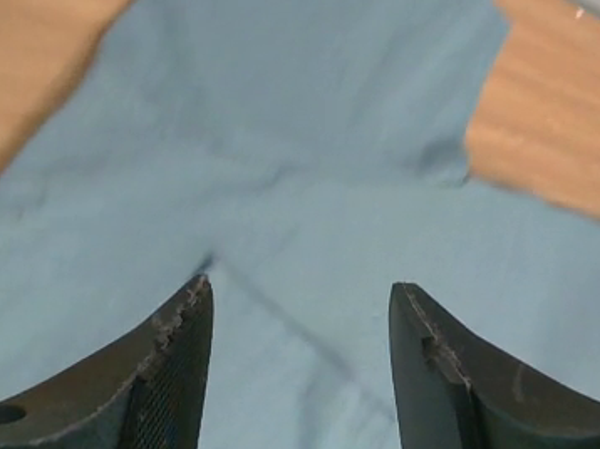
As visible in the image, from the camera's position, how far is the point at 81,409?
0.078 meters

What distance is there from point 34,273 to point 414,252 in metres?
0.225

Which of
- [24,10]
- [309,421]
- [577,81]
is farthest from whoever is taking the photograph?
[577,81]

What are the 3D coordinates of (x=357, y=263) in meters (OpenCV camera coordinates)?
(0.034, 0.023, 0.391)

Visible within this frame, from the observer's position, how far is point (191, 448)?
118 mm

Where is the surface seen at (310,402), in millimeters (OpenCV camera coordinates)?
(7, 105, 391)

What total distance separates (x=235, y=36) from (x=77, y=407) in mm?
270

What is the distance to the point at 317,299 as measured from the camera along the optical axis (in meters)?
0.380

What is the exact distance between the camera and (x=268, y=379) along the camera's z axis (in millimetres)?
371

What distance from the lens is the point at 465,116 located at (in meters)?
0.416

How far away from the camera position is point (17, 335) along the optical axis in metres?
0.294

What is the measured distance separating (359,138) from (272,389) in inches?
5.94

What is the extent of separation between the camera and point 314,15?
0.344m

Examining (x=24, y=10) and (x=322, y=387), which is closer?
(x=24, y=10)

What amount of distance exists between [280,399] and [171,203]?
134 mm

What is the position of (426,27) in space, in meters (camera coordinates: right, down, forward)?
(0.075, -0.117, 0.386)

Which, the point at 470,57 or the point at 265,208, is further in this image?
the point at 470,57

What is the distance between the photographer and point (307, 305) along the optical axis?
0.377 m

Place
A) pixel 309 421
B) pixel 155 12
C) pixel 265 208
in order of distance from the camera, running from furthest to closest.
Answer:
pixel 309 421 > pixel 265 208 > pixel 155 12

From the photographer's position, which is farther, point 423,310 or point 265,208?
point 265,208

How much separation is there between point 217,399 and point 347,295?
0.096 meters

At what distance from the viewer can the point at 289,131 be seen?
0.350 meters

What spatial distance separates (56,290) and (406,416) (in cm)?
21.9
